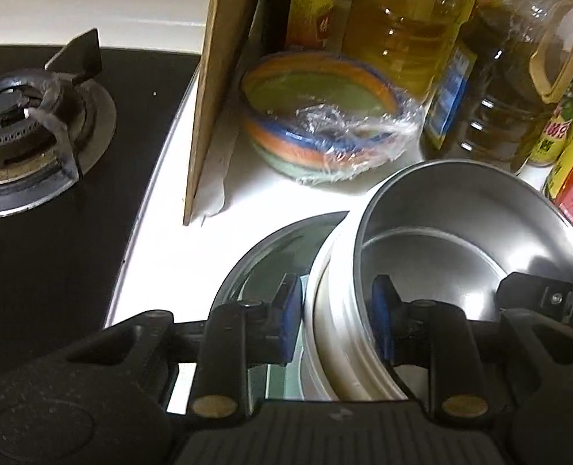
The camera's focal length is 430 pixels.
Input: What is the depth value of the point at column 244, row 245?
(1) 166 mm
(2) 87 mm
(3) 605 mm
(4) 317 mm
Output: (4) 317 mm
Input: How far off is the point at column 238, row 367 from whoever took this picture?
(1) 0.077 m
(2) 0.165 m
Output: (1) 0.077 m
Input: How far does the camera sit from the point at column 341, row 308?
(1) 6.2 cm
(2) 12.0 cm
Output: (2) 12.0 cm
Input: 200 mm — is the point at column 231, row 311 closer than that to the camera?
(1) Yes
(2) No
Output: (1) Yes
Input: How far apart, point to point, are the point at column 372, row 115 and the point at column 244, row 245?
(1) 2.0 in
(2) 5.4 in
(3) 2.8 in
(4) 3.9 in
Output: (2) 5.4 in
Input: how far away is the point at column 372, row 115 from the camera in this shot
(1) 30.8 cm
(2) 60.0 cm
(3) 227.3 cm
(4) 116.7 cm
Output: (1) 30.8 cm
